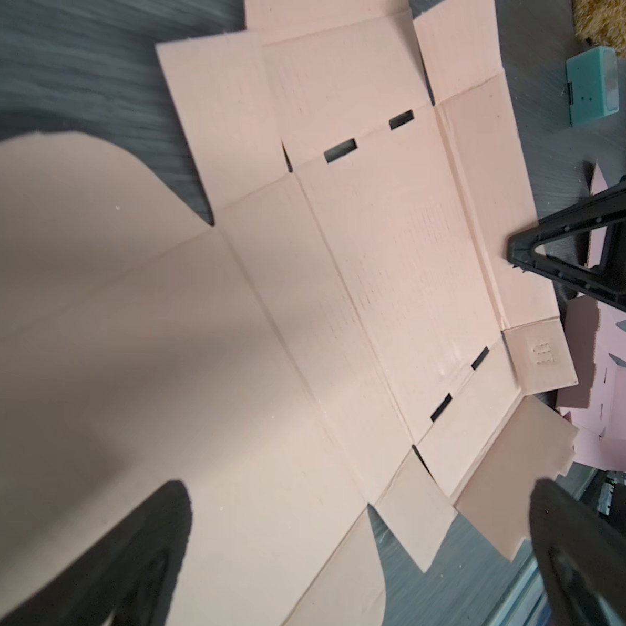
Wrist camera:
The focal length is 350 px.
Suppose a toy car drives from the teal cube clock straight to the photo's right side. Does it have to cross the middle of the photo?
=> no
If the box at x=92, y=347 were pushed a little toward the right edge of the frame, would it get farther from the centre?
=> no
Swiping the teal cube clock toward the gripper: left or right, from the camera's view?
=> left
